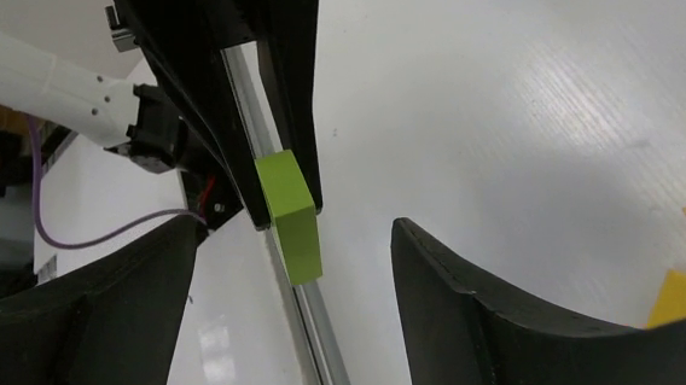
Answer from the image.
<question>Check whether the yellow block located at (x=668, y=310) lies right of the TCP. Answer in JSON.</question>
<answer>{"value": true}</answer>
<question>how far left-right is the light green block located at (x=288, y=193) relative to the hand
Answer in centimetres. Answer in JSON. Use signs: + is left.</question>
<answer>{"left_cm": 0.1}</answer>
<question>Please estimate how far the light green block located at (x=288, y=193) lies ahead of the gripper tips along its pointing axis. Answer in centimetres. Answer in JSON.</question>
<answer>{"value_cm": 0.8}</answer>
